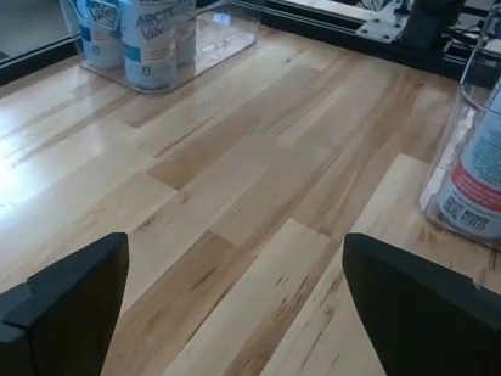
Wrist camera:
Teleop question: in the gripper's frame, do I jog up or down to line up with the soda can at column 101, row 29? up
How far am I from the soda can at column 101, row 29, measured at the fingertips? 0.416 meters
